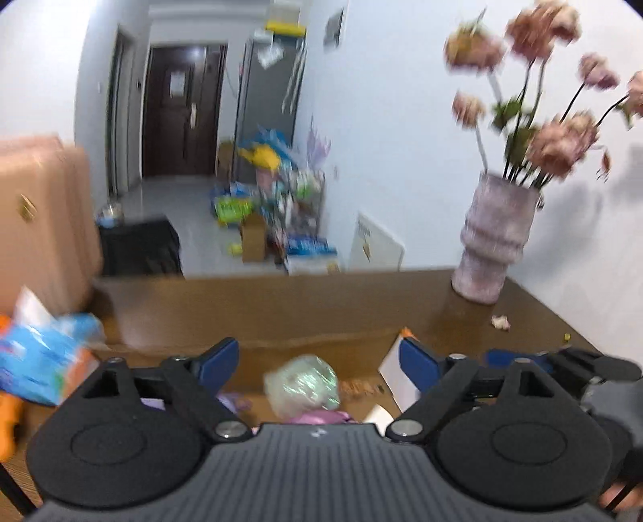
At what distance from the camera does the spot at pixel <275, 400> appear?
a. 9.5 inches b. 19.6 inches

a

From where this photo was taken, how far away is the spot at pixel <216, 272>?
a. 154.4 inches b. 310.7 inches c. 76.7 inches

c

Which one's nearer, the spot at pixel <276, 391> or the spot at pixel <227, 258>?
a. the spot at pixel <227, 258> b. the spot at pixel <276, 391>

b

What's the spatial distance between the spot at pixel <275, 400> and the spot at pixel <216, 272>?
a. 153.8 inches b. 72.1 inches

b

Which object has the greater depth, the spot at pixel <418, 190> or the spot at pixel <168, 184>?
a. the spot at pixel <418, 190> b. the spot at pixel <168, 184>

b

distance camera the spot at pixel <214, 372>
a. 4.1 inches b. 2.0 inches c. 1.0 inches

a

